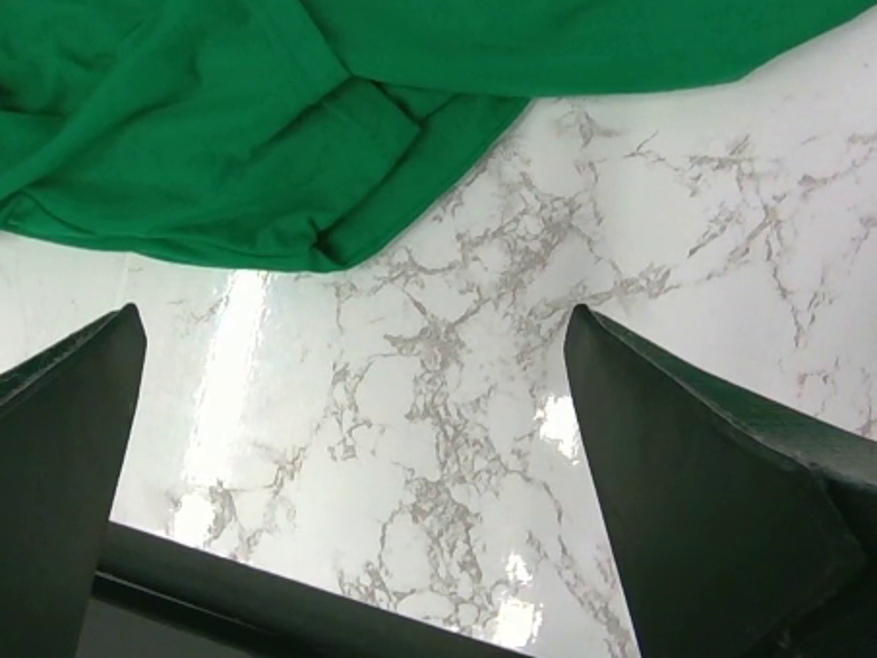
1. Is the bright green t-shirt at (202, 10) to the gripper's left or to its right?
left
2. I need the approach-axis distance from the fingertips to the bright green t-shirt. Report lengths in centimetres.
22.0
